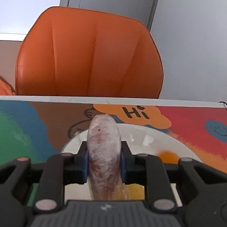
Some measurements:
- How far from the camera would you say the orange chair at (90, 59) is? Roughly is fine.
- Approximately 65 centimeters
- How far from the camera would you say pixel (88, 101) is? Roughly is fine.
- Approximately 42 centimeters
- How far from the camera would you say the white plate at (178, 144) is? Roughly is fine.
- Approximately 29 centimeters
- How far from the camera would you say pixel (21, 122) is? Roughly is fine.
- Approximately 31 centimeters
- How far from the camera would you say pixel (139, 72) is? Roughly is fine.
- Approximately 66 centimeters
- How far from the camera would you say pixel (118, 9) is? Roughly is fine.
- Approximately 163 centimeters
